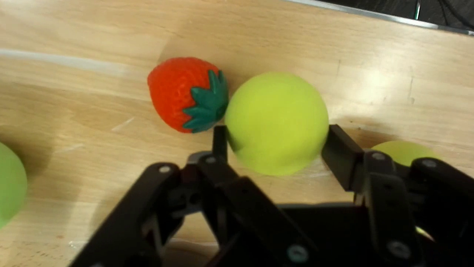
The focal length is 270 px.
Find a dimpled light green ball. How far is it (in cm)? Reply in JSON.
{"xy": [277, 121], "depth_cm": 13.6}
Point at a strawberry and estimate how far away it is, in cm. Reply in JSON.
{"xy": [186, 81], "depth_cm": 13.9}
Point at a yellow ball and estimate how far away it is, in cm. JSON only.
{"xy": [405, 151], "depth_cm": 16.3}
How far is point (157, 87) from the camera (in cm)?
14.3
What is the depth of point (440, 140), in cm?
19.6
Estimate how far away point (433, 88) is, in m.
0.18
